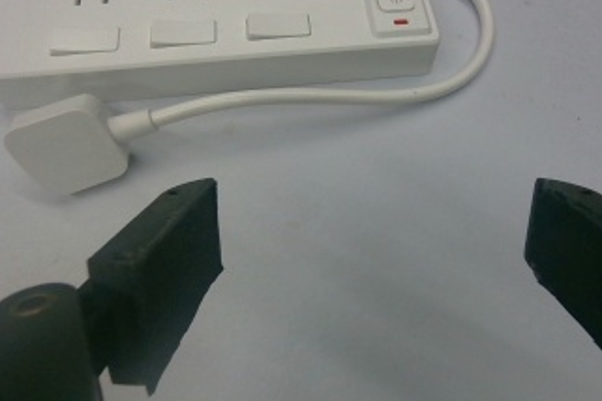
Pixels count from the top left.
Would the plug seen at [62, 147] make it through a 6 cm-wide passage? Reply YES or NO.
YES
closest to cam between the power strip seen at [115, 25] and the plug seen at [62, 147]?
plug
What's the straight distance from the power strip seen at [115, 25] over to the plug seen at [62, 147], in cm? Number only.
6.6
